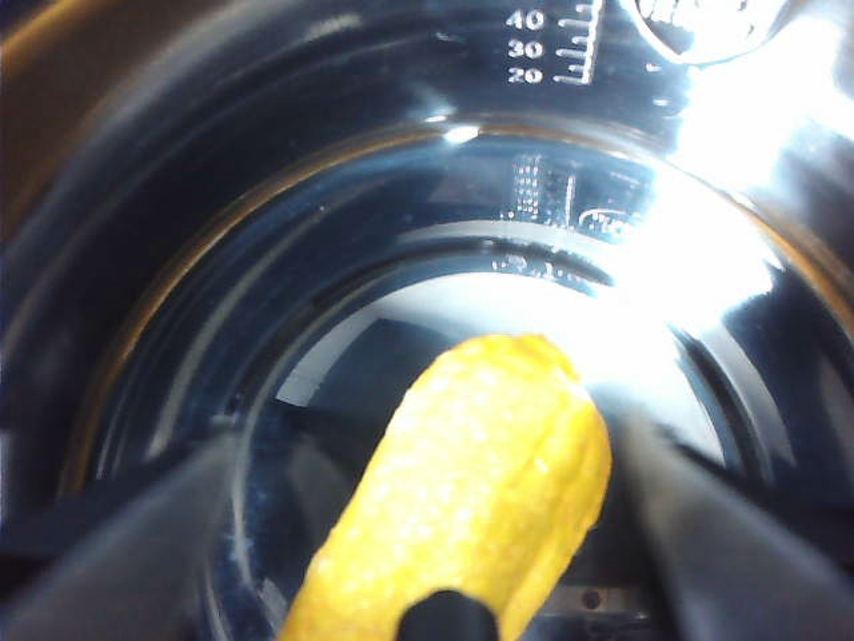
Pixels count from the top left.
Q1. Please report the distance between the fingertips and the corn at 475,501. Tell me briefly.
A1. The straight-line distance between the gripper tips and the corn at 475,501 is 1.7 in.

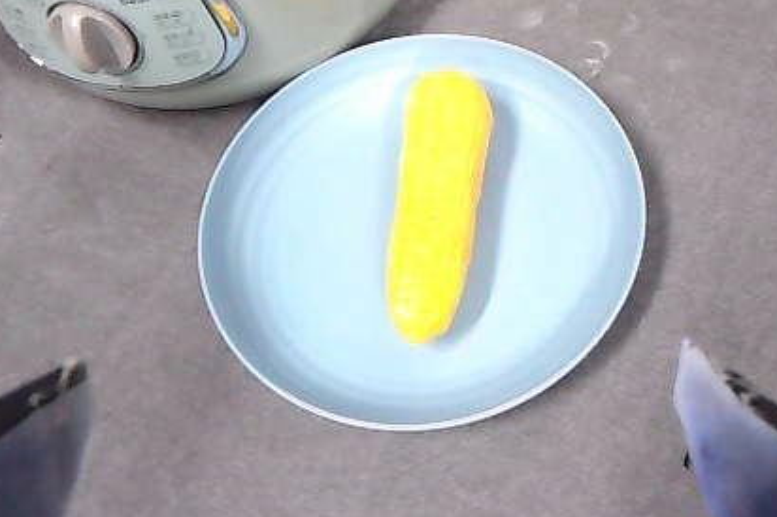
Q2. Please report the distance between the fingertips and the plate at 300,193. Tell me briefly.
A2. The straight-line distance between the gripper tips and the plate at 300,193 is 11.4 in.

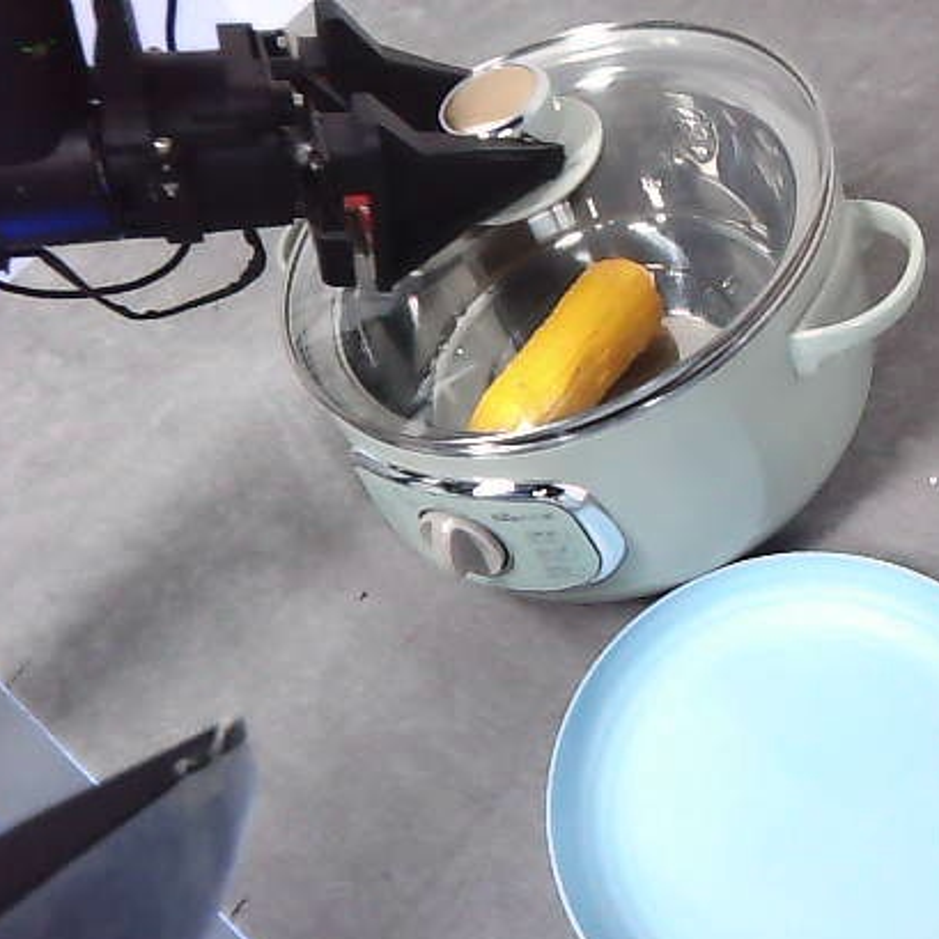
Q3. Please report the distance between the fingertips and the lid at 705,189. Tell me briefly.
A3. The straight-line distance between the gripper tips and the lid at 705,189 is 16.3 in.

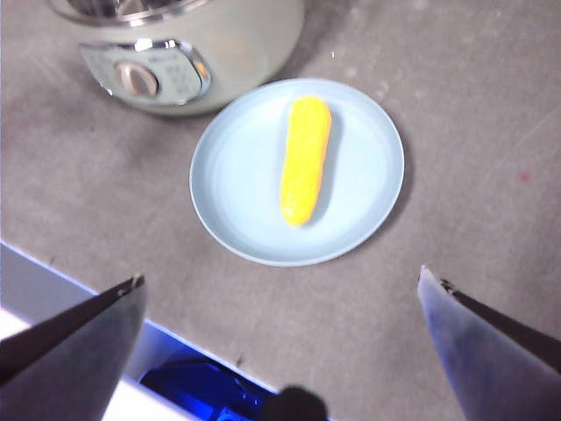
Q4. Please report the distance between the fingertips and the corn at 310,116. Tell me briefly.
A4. The straight-line distance between the gripper tips and the corn at 310,116 is 10.2 in.

